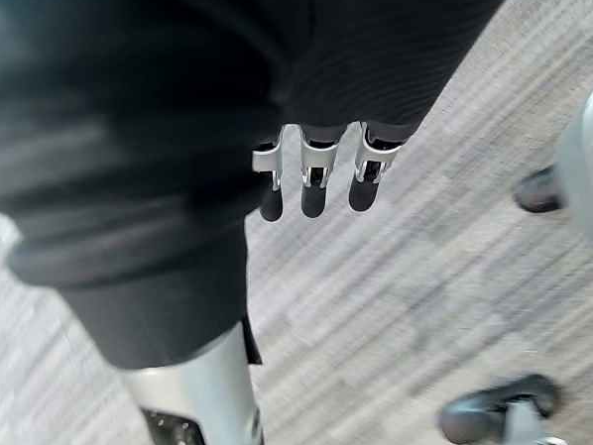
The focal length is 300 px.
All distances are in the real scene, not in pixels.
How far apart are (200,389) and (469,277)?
0.54 metres

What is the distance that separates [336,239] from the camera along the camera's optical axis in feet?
1.90

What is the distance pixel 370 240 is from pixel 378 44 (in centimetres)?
51.5

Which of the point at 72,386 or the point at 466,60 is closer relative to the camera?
the point at 466,60

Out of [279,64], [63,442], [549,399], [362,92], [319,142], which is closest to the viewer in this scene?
[279,64]

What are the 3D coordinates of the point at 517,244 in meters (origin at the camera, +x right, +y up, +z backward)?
(0.353, -0.036, -0.488)

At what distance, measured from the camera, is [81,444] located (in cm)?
83.8

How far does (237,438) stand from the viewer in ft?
0.22

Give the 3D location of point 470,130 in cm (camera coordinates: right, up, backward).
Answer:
(29.4, 15.5, -52.4)

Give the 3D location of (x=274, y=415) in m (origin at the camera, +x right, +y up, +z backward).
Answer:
(-0.046, -0.397, -0.599)

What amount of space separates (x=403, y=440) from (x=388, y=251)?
1.090ft

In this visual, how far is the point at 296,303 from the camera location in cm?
59.6

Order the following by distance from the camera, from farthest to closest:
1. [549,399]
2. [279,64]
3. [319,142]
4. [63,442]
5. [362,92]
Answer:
[63,442]
[549,399]
[319,142]
[362,92]
[279,64]

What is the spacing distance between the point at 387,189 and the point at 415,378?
336 millimetres

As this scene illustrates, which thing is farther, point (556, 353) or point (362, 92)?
point (556, 353)

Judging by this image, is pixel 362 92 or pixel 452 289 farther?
pixel 452 289

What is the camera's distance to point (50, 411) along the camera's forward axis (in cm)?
90.2

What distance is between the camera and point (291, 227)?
615 mm

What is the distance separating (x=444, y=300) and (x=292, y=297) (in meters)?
0.28

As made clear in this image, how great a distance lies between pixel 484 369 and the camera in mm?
487

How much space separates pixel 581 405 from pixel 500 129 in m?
0.45

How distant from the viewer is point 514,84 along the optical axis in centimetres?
50.9

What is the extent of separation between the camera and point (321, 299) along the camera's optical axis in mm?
581
